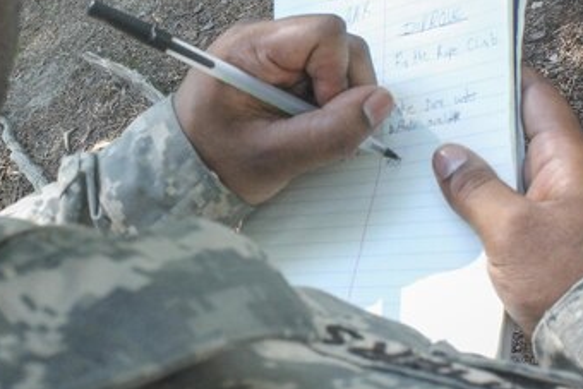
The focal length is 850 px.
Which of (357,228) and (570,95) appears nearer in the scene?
(357,228)

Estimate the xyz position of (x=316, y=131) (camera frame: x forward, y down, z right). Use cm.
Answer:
(120, -9, 3)

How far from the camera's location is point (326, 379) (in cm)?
70

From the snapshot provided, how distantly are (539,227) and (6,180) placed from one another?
1.86 metres

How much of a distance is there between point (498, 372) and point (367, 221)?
44cm

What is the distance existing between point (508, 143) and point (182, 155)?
0.45 m

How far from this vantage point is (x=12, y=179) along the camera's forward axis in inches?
99.4

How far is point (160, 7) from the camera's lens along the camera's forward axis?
2.67 m

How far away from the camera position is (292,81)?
1.28 m

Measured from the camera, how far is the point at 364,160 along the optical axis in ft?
4.25

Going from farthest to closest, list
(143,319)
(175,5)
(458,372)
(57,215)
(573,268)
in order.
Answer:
(175,5)
(57,215)
(573,268)
(458,372)
(143,319)

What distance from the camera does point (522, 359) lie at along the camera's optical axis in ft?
5.61

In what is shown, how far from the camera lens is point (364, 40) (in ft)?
4.51

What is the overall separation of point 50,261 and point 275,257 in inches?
25.5

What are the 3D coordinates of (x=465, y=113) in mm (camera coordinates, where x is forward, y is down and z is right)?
(1244, -117, 244)

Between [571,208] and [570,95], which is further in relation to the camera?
[570,95]

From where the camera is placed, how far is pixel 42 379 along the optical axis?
22.3 inches

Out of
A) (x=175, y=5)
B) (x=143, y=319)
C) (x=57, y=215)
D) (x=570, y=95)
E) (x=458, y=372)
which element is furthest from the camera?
(x=175, y=5)

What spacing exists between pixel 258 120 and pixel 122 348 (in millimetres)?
704

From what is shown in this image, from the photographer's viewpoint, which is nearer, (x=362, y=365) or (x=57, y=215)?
(x=362, y=365)

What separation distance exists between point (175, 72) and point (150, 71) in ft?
0.34

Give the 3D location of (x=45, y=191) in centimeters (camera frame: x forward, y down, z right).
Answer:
(134, 0, -40)

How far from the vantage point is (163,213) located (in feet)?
4.17
